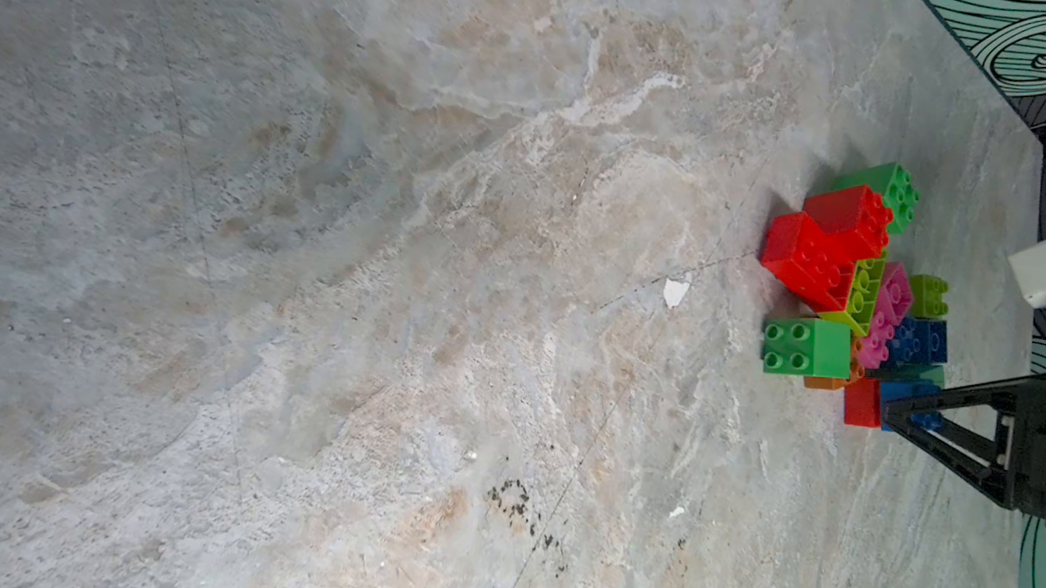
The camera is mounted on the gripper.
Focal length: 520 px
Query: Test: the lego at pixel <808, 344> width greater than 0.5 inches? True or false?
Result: true
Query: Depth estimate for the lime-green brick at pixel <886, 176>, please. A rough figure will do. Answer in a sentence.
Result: Seen from the camera, the lime-green brick at pixel <886, 176> lies at a depth of 14 inches.
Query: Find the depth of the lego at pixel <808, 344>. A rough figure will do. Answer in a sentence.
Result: From where the picture was taken, the lego at pixel <808, 344> is about 12 inches away.
